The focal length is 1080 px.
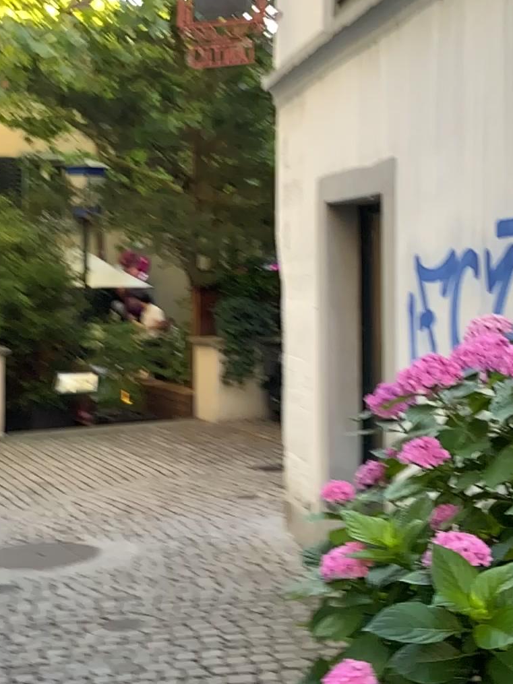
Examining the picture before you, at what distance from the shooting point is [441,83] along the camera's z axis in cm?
414

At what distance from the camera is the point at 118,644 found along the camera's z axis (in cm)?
438

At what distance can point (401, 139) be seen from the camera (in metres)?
4.69

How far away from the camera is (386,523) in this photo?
77.9 inches

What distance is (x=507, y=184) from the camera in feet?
11.6

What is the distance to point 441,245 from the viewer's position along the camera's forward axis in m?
4.19

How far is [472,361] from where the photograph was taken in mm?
1910
